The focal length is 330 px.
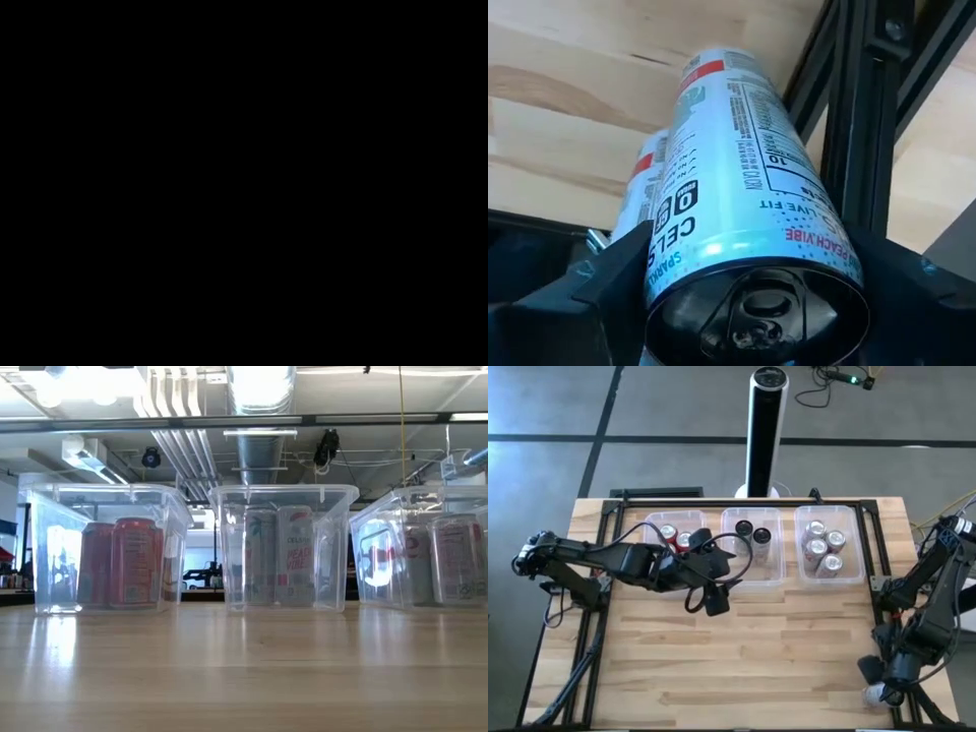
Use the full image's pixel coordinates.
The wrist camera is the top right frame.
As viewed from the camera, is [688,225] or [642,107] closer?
[688,225]

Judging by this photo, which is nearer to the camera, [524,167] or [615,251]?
[615,251]

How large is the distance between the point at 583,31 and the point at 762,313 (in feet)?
0.573

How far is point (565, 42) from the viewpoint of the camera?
0.179m

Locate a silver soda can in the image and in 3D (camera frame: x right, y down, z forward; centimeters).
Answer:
(742, 204), at (0.2, 0.5, 7.9)

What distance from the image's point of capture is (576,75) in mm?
191

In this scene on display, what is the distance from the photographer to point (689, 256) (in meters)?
0.072

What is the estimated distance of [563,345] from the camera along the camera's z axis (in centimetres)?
5.0

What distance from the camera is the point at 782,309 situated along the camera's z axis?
0.079 meters

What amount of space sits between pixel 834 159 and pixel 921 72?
0.100 metres

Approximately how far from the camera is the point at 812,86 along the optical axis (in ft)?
0.617

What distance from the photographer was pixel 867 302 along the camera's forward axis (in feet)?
0.253

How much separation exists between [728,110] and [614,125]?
0.122 m

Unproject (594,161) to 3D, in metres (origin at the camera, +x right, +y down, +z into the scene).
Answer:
(-0.096, -0.015, 0.227)

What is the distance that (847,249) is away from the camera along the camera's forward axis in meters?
0.081

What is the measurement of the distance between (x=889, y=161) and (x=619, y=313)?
0.109 m

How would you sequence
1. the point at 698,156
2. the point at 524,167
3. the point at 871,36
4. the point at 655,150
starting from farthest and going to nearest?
1. the point at 524,167
2. the point at 655,150
3. the point at 871,36
4. the point at 698,156

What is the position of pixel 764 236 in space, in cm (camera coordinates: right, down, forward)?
(0.7, 1.2, 7.2)

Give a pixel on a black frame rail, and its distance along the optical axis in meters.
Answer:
(869, 93), 0.130 meters
